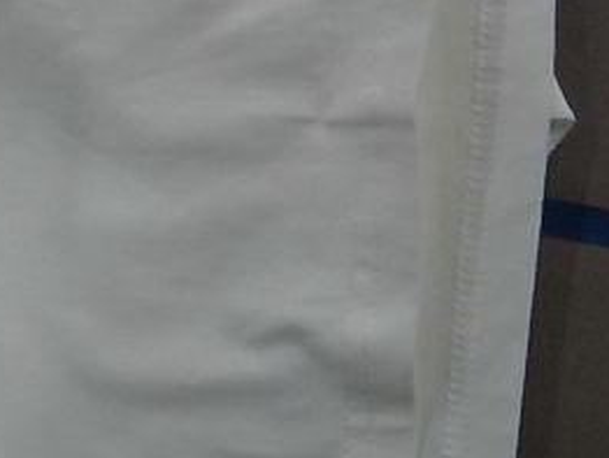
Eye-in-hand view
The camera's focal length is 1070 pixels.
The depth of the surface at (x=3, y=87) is 30.1 cm.
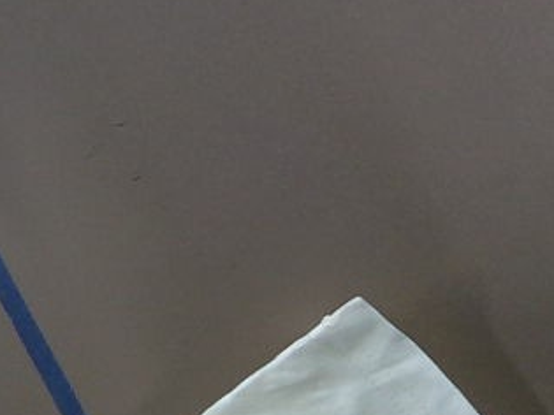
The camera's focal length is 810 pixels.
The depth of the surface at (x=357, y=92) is 29.0 cm.
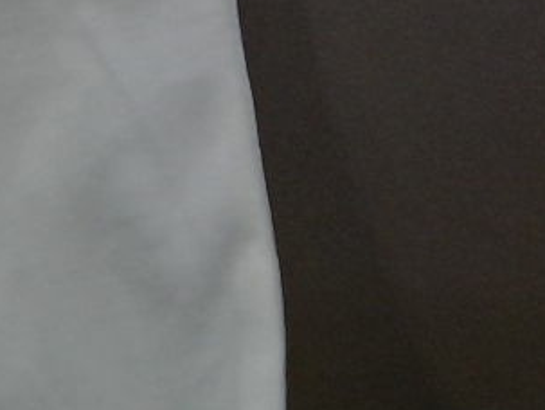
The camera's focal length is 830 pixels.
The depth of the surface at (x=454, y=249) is 16.8 cm.
